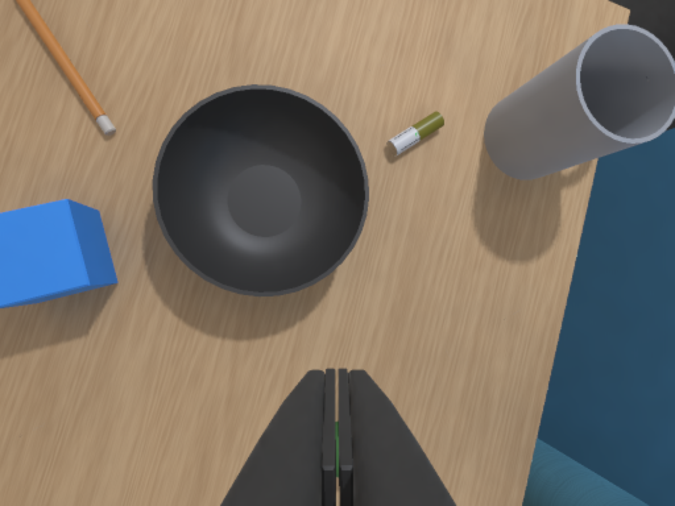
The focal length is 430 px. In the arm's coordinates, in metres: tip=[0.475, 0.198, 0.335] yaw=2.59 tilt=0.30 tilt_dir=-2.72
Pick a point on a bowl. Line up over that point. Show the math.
Bowl: at (260, 190)
Spot straight below the gripper: (284, 309)
Offset right in the image ≈ -0.018 m
Offset up in the image ≈ 0.094 m
Image right, in the arm's axes = (cos(yaw), sin(yaw)) = (cos(2.59), sin(2.59)) = (-0.852, 0.524)
Image up, in the arm's axes = (-sin(yaw), cos(yaw)) = (-0.524, -0.852)
Move = offset right × image right + offset up × image up = -0.018 × (-0.852, 0.524) + 0.094 × (-0.524, -0.852) = (-0.034, -0.090) m
New position = tip + move = (0.475, 0.198) + (-0.034, -0.090) = (0.441, 0.108) m
Length of the move = √((-0.034)² + (-0.090)²) = 0.096 m
Lined up before the move (within 0.02 m)? 0.096 ≥ 0.02, so no
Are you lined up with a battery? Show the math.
Battery: at (415, 133)
Spot straight below the gripper: (284, 309)
Offset right in the image ≈ 0.108 m
Offset up in the image ≈ 0.141 m
Image right, in the arm's axes = (cos(yaw), sin(yaw)) = (cos(2.59), sin(2.59)) = (-0.852, 0.524)
Image up, in the arm's axes = (-sin(yaw), cos(yaw)) = (-0.524, -0.852)
Move = offset right × image right + offset up × image up = 0.108 × (-0.852, 0.524) + 0.141 × (-0.524, -0.852) = (-0.166, -0.064) m
New position = tip + move = (0.475, 0.198) + (-0.166, -0.064) = (0.309, 0.134) m
Length of the move = √((-0.166)² + (-0.064)²) = 0.178 m
Lined up (within 0.02 m)? 0.178 ≥ 0.02, so no
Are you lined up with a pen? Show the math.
Pen: at (66, 66)
Spot straight below the gripper: (284, 309)
Offset right in the image ≈ -0.156 m
Offset up in the image ≈ 0.181 m
Image right, in the arm's axes = (cos(yaw), sin(yaw)) = (cos(2.59), sin(2.59)) = (-0.852, 0.524)
Image up, in the arm's axes = (-sin(yaw), cos(yaw)) = (-0.524, -0.852)
Move = offset right × image right + offset up × image up = -0.156 × (-0.852, 0.524) + 0.181 × (-0.524, -0.852) = (0.038, -0.236) m
New position = tip + move = (0.475, 0.198) + (0.038, -0.236) = (0.513, -0.038) m
Length of the move = √(0.038² + (-0.236)²) = 0.239 m
Lined up (within 0.02 m)? 0.239 ≥ 0.02, so no
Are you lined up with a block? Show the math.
Block: at (52, 253)
Spot straight below the gripper: (284, 309)
Offset right in the image ≈ -0.144 m
Offset up in the image ≈ 0.043 m
Image right, in the arm's axes = (cos(yaw), sin(yaw)) = (cos(2.59), sin(2.59)) = (-0.852, 0.524)
Image up, in the arm's axes = (-sin(yaw), cos(yaw)) = (-0.524, -0.852)
Move = offset right × image right + offset up × image up = -0.144 × (-0.852, 0.524) + 0.043 × (-0.524, -0.852) = (0.100, -0.112) m
New position = tip + move = (0.475, 0.198) + (0.100, -0.112) = (0.575, 0.086) m
Length of the move = √(0.100² + (-0.112)²) = 0.150 m
Lined up (within 0.02 m)? 0.150 ≥ 0.02, so no
